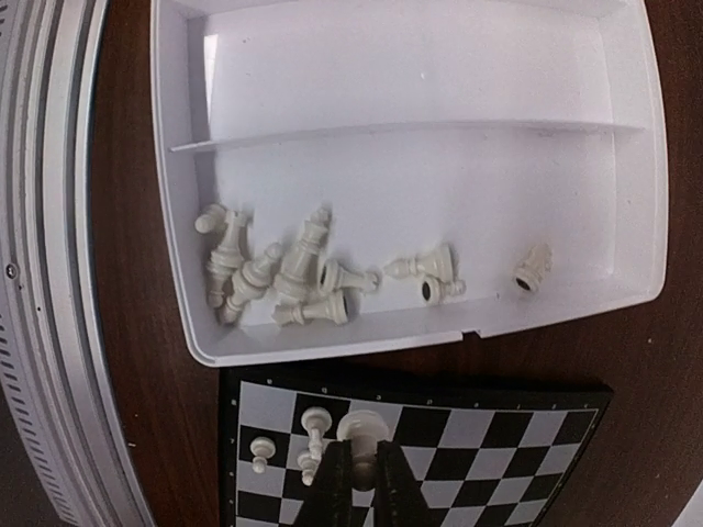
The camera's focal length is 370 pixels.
Ignoring sideways offset, the white plastic tray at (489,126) is ahead of the fingertips along the approach axis by 5.3 in.
In image space, the end effector points at the white plastic tray after moving up.
To be in line with the white plastic tray, the fingertips should slide 2.7 in right.
